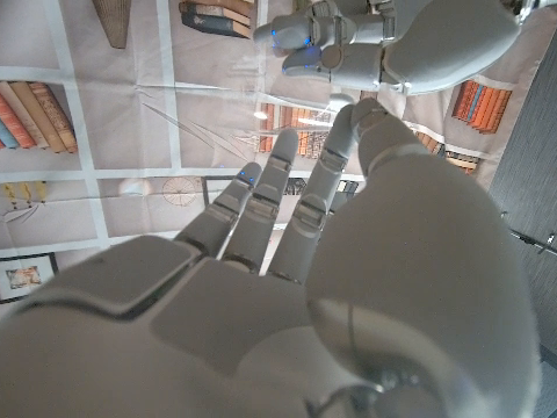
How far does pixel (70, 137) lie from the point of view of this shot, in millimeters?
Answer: approx. 527 millimeters
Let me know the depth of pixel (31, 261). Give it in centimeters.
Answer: approx. 59 centimeters
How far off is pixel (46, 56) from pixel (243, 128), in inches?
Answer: approx. 13 inches
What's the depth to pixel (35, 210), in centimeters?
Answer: approx. 56 centimeters
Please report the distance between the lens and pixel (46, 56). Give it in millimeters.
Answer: approx. 477 millimeters
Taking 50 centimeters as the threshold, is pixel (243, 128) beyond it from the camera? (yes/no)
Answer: yes
